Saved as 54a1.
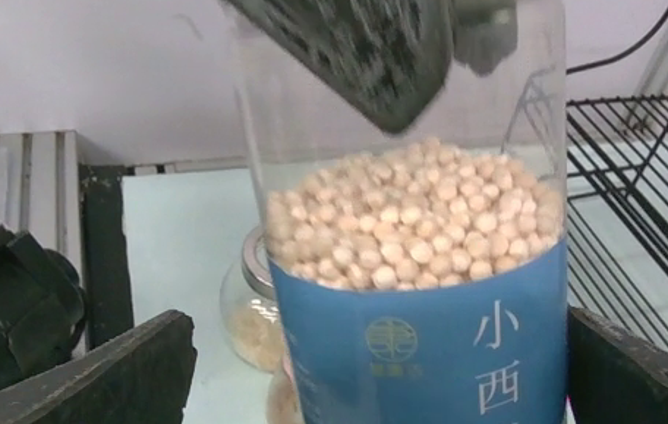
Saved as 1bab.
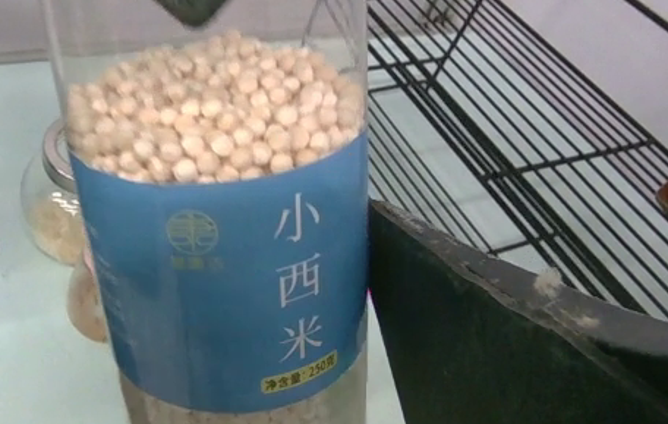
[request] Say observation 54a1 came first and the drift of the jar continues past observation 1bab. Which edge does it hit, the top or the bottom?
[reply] the top
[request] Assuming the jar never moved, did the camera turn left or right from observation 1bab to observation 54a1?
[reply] left
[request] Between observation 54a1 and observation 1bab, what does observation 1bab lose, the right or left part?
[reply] left
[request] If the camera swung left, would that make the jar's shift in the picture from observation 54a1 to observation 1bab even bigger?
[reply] no
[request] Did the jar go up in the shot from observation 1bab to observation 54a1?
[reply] no
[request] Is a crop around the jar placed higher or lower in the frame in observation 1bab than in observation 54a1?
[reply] higher
